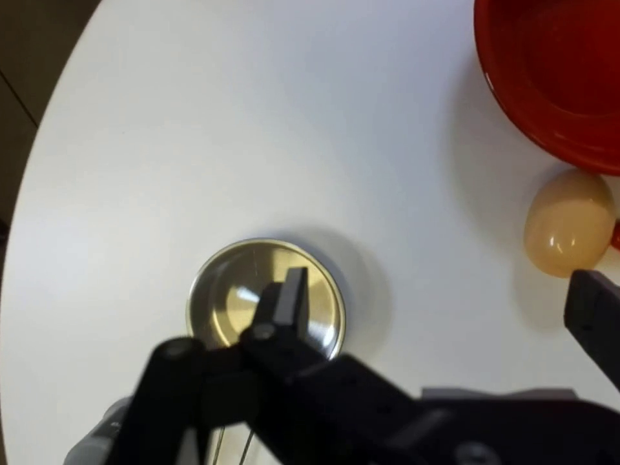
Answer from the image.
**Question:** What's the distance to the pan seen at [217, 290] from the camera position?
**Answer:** 0.314 meters.

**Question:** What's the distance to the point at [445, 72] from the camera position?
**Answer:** 0.284 meters.

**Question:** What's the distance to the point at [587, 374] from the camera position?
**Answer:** 0.284 meters.

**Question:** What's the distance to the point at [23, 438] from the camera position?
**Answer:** 0.365 meters.

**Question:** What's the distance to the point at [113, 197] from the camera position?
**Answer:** 0.332 meters.

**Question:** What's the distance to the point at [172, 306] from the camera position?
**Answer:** 0.332 meters.

